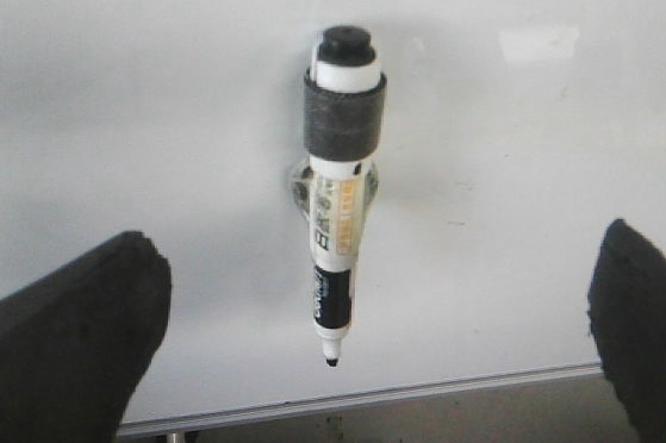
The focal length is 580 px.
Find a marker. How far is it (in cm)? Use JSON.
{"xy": [346, 83], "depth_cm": 15.5}
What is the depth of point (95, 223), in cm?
20.7
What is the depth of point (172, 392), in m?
0.315
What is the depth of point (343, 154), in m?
0.166
